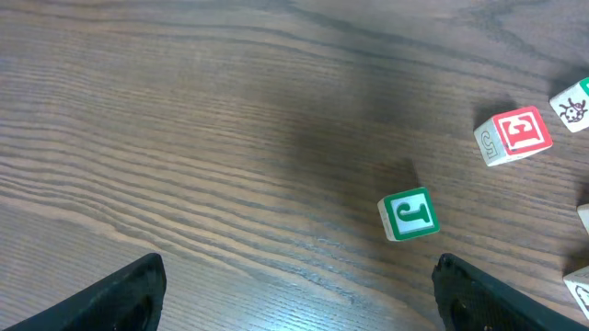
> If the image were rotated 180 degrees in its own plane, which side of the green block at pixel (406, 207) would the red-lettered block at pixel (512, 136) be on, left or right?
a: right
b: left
b
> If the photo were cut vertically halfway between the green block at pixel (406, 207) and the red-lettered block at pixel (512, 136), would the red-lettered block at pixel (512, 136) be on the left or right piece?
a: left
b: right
b
